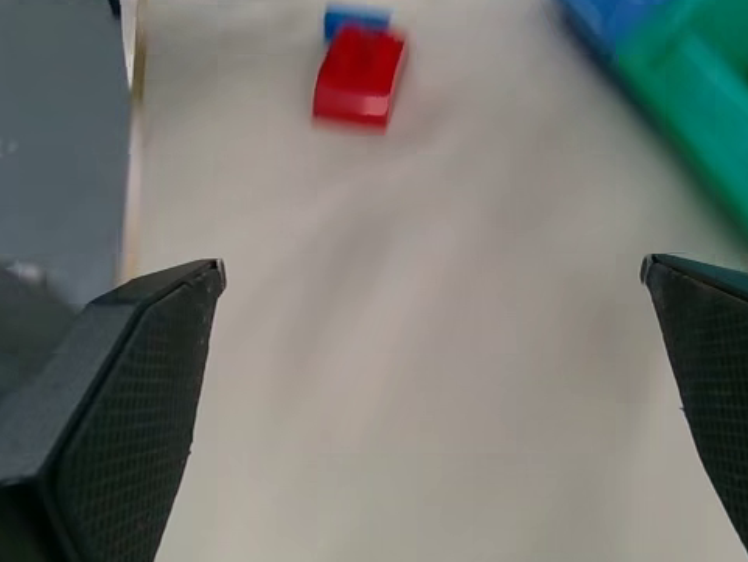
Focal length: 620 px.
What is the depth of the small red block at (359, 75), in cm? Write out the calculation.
True span ≈ 3.1 cm
Edge pixels: (321, 69), (395, 81)
Apparent span = sqrt((395 - 321)^2 + (81 - 69)^2) = 75 px
Distance = focal length * true span / apparent span = 620 * 3.1 / 75 = 25.6 cm
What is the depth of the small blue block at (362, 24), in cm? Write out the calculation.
True span ≈ 3.1 cm
Edge pixels: (324, 24), (389, 24)
Apparent span = 389 - 324 = 65 px
Distance = focal length * true span / apparent span = 620 * 3.1 / 65 = 29.6 cm
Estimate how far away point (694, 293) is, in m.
0.087
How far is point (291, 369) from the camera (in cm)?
18.0
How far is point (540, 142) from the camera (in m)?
0.258
